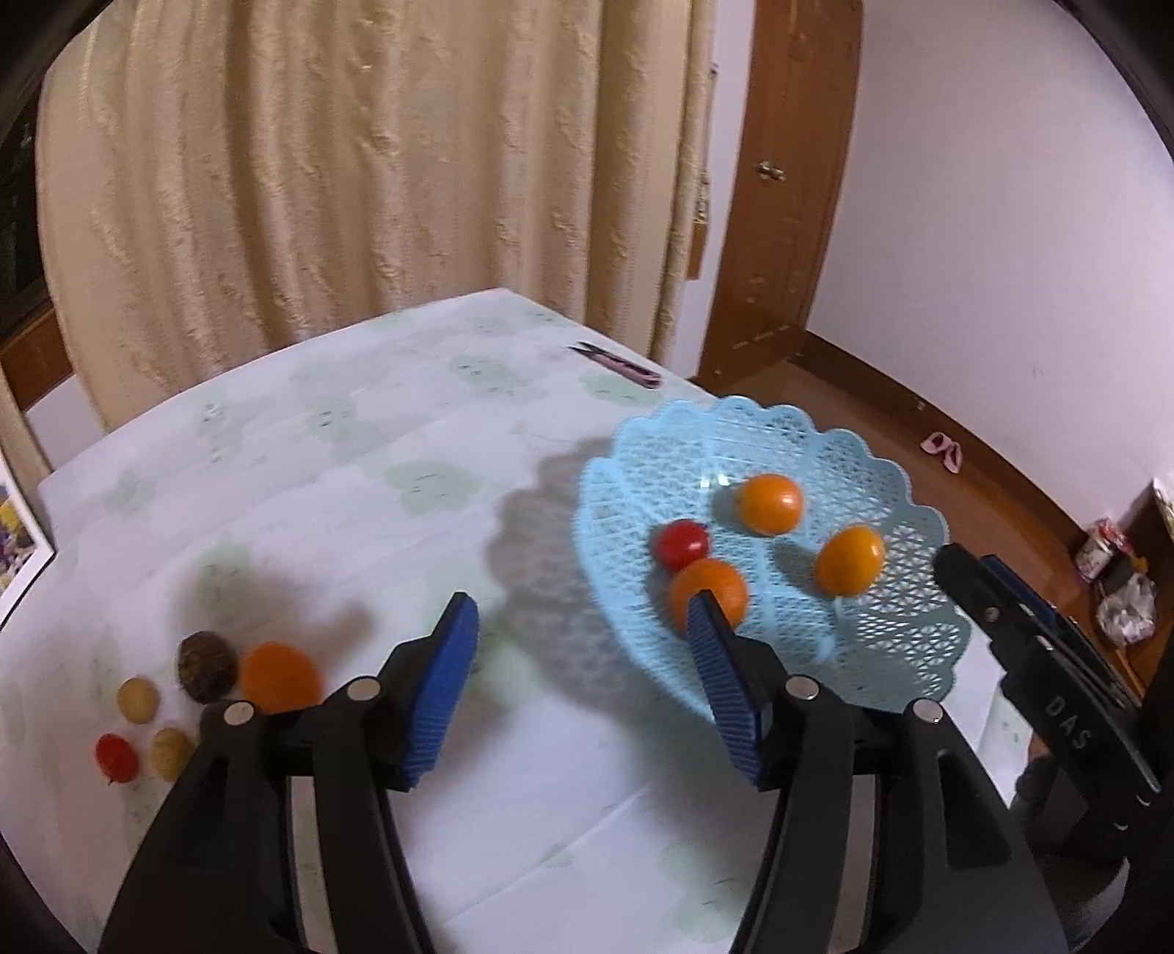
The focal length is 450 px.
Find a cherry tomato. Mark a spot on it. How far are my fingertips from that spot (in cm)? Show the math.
Where the fingertips would meet: at (581, 602), depth ≈ 13.1 cm
Cherry tomato: at (682, 541), depth ≈ 22.6 cm
Forward = object depth - fingertip depth = 22.6 - 13.1 = 9.5 cm
Right of the fingertips ≈ 5.2 cm
Down from the fingertips ≈ -0.6 cm
Distance = √(forward² + right² + down²) = √(9.5² + 5.2² + (-0.6)²) = 10.8 cm
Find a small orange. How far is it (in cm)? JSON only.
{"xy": [850, 561], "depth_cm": 21.1}
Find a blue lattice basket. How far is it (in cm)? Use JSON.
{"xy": [886, 647], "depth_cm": 18.7}
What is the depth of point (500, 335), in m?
0.440
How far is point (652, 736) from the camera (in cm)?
17.4
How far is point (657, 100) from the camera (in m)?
0.620
